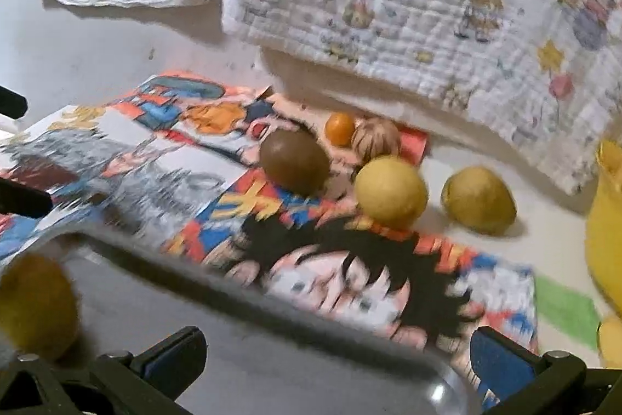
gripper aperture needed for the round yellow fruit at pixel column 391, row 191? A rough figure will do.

0.06 meters

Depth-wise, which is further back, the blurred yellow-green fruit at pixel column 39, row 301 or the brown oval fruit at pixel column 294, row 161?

the brown oval fruit

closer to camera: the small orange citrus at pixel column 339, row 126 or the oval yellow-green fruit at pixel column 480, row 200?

the oval yellow-green fruit

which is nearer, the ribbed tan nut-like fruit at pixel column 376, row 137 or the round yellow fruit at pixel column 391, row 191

the round yellow fruit

